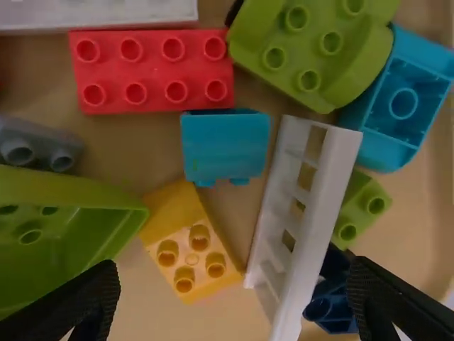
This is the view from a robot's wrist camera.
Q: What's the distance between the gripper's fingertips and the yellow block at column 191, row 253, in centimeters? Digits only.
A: 3.9
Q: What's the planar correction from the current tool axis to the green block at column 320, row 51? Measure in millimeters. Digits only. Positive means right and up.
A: 34, 68
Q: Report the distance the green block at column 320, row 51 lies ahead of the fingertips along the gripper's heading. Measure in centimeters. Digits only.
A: 4.7
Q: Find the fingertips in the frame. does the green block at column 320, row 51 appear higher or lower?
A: higher
